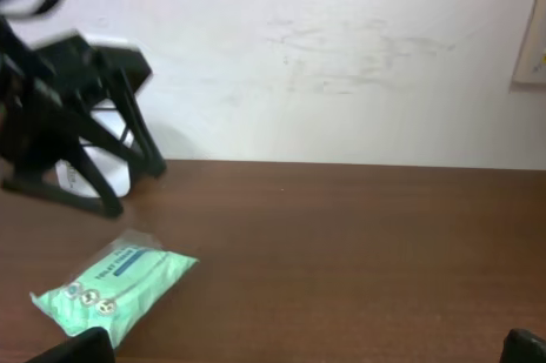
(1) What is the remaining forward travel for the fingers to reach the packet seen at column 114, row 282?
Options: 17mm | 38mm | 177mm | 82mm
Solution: 177mm
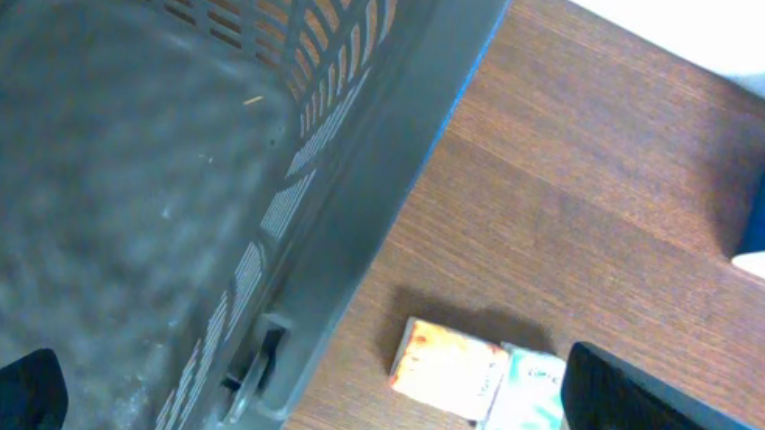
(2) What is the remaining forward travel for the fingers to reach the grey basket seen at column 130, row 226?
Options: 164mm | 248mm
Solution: 248mm
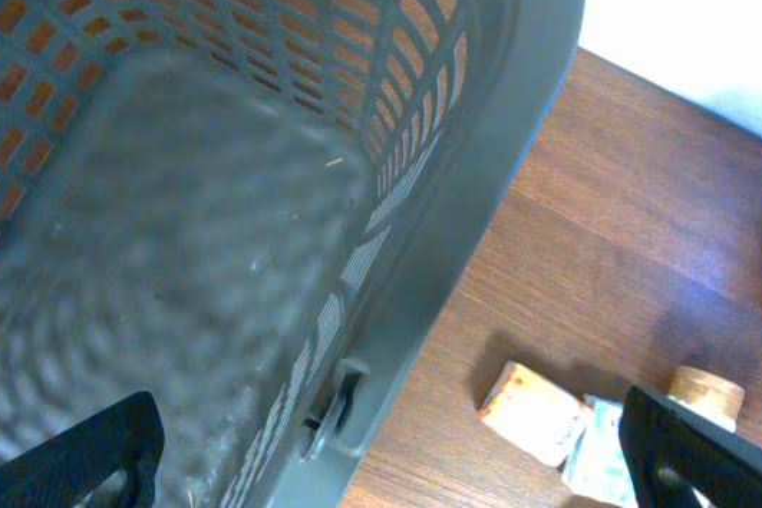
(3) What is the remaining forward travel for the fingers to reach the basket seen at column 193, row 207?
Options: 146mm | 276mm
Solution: 276mm
